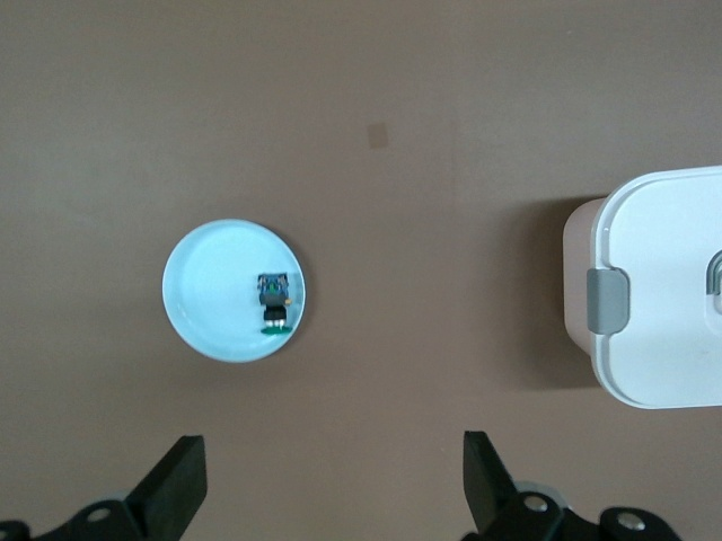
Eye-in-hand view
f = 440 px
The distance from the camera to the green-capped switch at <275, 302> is 55.2 cm.
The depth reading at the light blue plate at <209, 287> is 57.6 cm.
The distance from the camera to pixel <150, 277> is 57.7 cm.
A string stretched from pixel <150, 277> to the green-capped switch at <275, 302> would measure 17.6 cm.
